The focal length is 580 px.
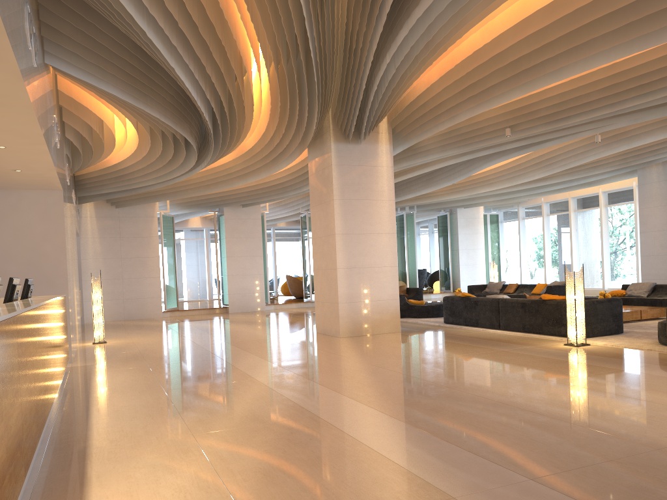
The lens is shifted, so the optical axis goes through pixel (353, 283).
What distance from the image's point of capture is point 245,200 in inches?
723

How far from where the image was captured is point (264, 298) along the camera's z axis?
64.6 ft

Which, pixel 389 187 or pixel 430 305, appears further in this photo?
pixel 430 305

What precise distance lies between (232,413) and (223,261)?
15.1 metres

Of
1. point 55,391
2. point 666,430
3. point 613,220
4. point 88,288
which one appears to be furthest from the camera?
point 613,220

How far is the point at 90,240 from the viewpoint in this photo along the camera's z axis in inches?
699

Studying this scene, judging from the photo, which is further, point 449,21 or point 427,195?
point 427,195

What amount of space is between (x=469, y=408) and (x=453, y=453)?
1189mm

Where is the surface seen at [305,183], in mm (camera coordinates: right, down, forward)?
(-1298, -2687, 15504)

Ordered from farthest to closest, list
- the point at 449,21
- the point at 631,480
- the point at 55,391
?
the point at 449,21 > the point at 55,391 > the point at 631,480

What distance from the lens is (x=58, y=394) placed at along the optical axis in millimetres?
6222

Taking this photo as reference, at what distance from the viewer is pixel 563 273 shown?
21471 mm

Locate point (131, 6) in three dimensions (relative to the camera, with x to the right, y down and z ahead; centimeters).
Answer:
(-193, -241, 502)

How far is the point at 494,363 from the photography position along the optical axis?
6.95 m

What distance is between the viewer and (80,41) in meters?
6.16

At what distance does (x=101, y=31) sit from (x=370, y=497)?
5.91 metres

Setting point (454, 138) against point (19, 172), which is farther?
point (454, 138)

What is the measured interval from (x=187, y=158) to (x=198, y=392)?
7.61m

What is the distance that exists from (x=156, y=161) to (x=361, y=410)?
388 inches

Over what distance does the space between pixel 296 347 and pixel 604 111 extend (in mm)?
6186

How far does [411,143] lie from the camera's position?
10814mm

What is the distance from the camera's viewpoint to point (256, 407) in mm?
5201

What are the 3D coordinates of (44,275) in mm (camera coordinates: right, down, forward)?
(-4568, -113, 8543)
